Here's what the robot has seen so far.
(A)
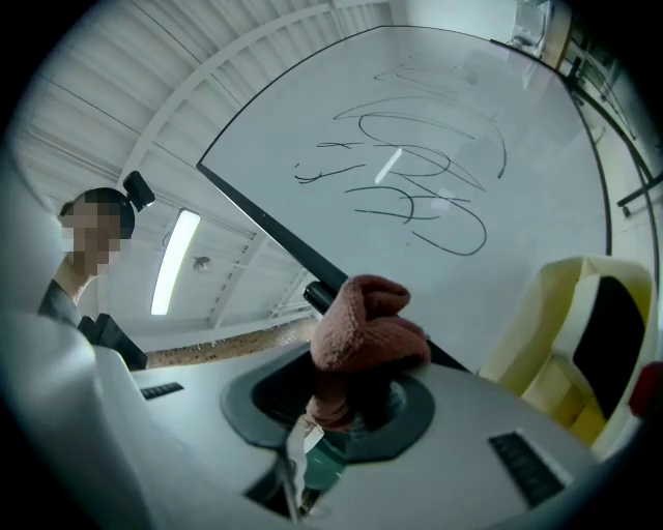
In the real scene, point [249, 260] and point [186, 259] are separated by 2.6 ft, point to point.
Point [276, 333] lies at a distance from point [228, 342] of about 3.6 ft.
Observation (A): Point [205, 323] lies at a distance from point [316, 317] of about 10.8 ft.
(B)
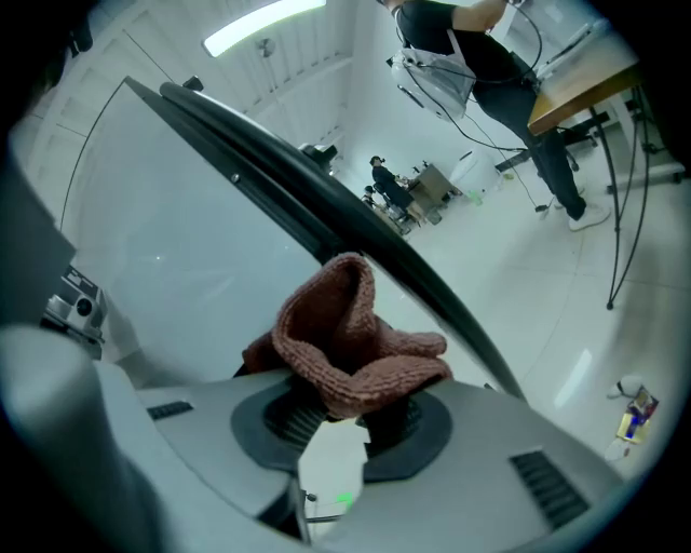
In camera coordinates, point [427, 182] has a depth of 7.5 ft.
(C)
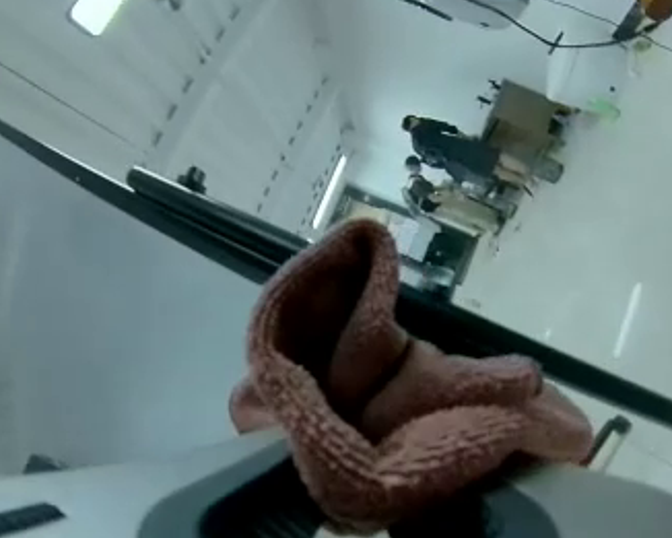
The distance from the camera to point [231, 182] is 9.6 ft.
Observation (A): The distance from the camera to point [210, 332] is 6.4 ft.
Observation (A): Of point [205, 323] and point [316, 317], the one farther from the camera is point [316, 317].
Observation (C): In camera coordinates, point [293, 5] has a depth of 7.8 ft.
